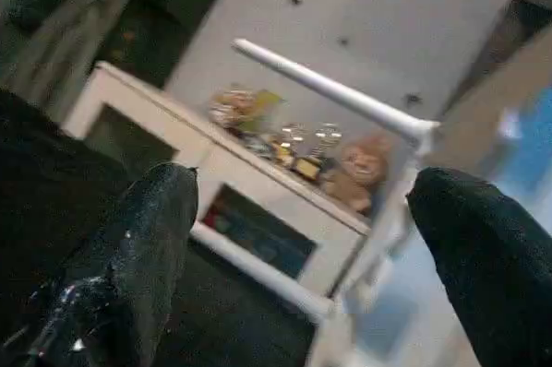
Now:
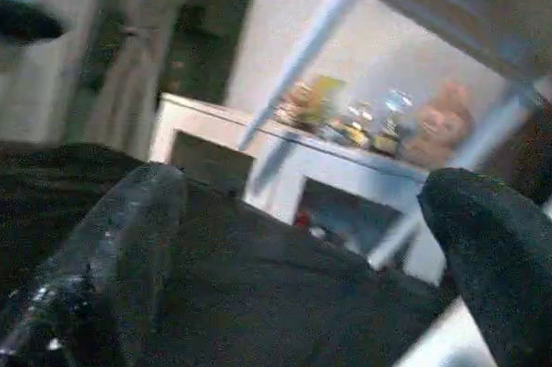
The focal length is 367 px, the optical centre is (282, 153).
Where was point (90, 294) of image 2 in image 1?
on the gripper
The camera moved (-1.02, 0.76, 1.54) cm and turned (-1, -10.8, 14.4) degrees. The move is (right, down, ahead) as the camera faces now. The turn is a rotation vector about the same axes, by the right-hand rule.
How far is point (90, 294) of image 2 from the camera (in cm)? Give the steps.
Same point in image 1: it moves with the camera, so can't triangulate
Depth ≈ 5.4 cm
